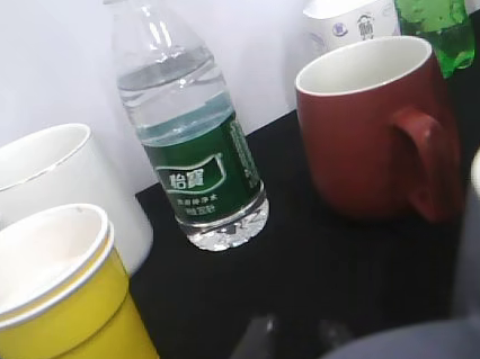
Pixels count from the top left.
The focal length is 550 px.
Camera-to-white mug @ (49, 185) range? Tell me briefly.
It's 11.9 inches away.

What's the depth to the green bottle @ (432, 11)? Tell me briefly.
Roughly 17.2 inches.

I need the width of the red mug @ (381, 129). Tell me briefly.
My estimate is 3.2 inches.

